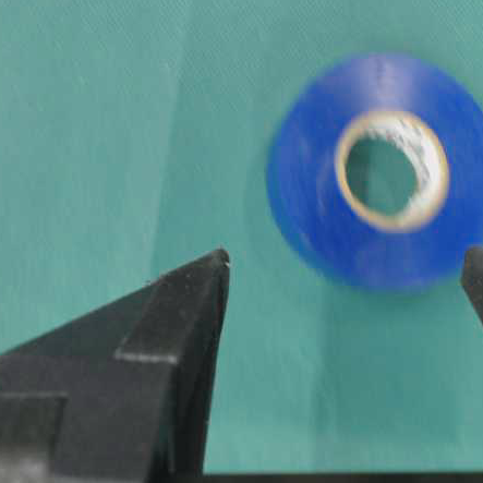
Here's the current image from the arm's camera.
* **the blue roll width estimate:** 7.4 cm
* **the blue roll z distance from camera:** 22.1 cm
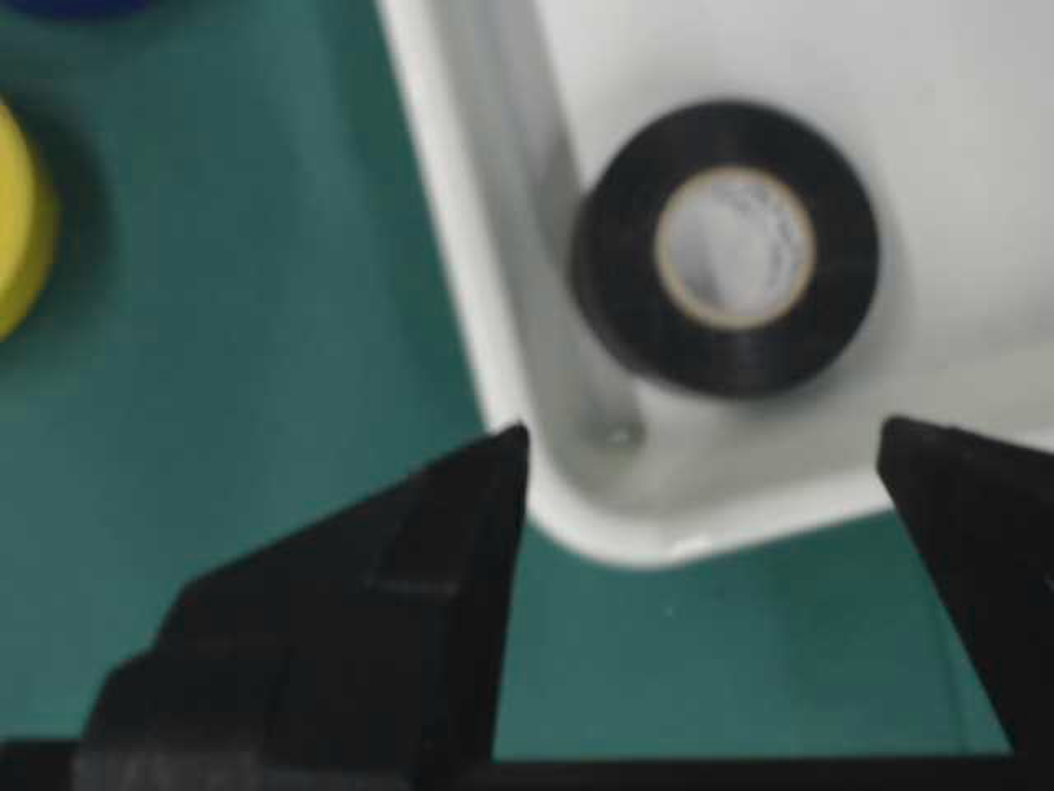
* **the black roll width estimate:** 7.2 cm
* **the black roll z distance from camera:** 26.0 cm
